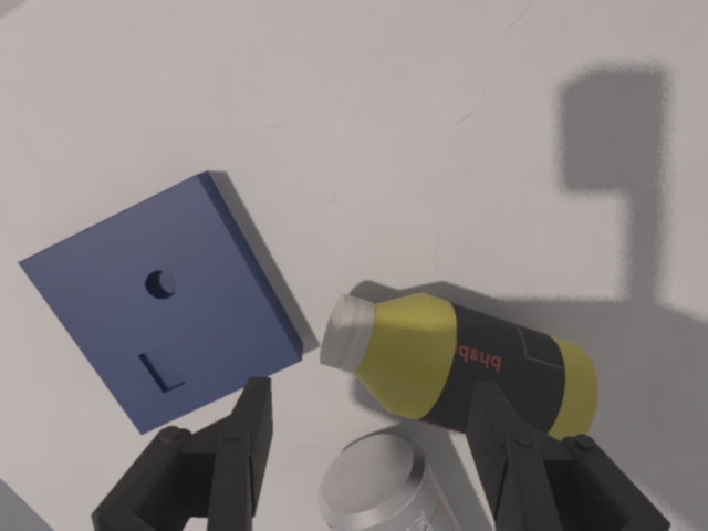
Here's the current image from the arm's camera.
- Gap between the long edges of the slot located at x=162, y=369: 1.1 centimetres
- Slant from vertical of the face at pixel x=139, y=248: 90 deg
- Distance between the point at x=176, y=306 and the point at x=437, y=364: 10.8 centimetres
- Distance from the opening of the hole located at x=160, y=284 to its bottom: 0.8 centimetres
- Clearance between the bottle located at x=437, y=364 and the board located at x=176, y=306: 1.0 centimetres
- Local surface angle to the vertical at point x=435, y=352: 62 deg
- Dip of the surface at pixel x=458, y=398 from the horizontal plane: 4 deg
